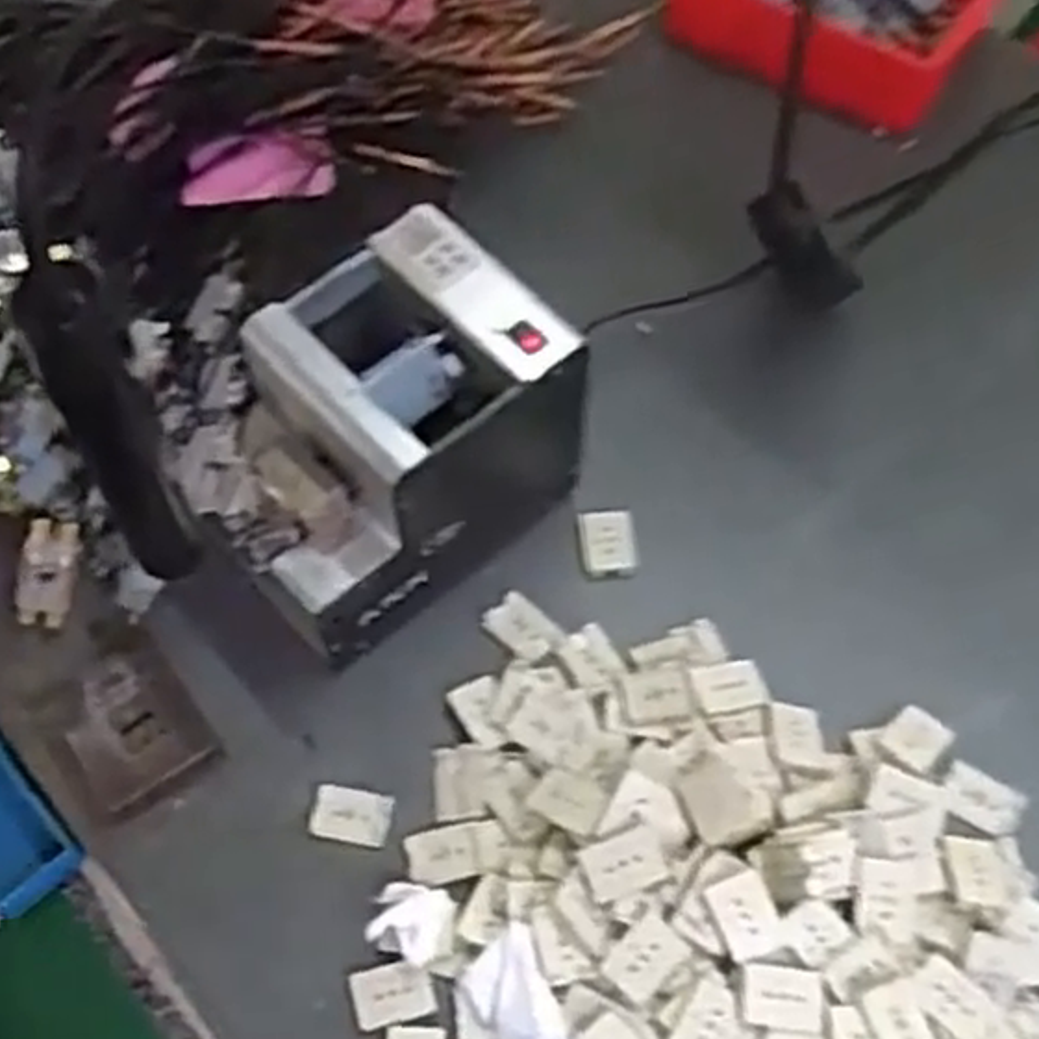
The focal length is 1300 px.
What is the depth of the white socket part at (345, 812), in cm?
67.6
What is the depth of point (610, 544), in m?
0.729
